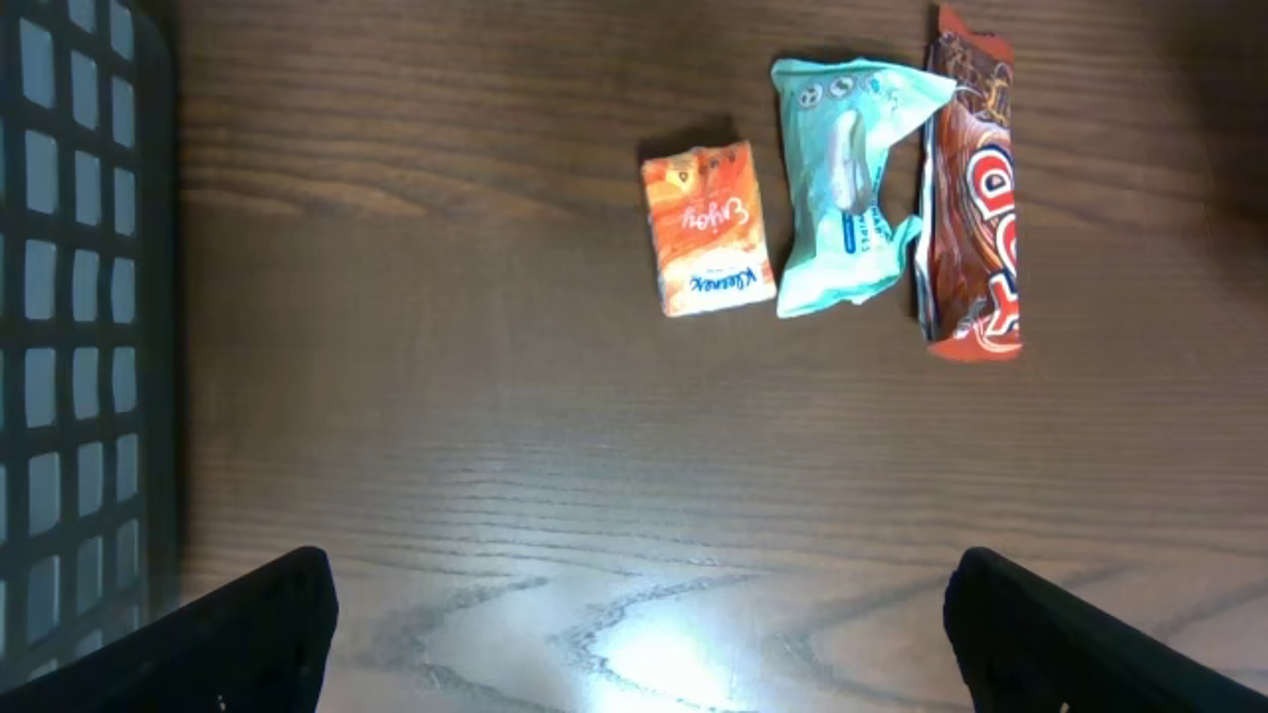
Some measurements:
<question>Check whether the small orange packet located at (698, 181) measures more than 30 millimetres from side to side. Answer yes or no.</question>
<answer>yes</answer>
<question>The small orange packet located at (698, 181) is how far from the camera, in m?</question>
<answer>Looks like 0.295 metres.</answer>
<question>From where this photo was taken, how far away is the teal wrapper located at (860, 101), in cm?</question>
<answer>28.4 centimetres from the camera.</answer>
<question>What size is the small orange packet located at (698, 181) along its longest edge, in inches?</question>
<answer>2.9 inches, roughly.</answer>
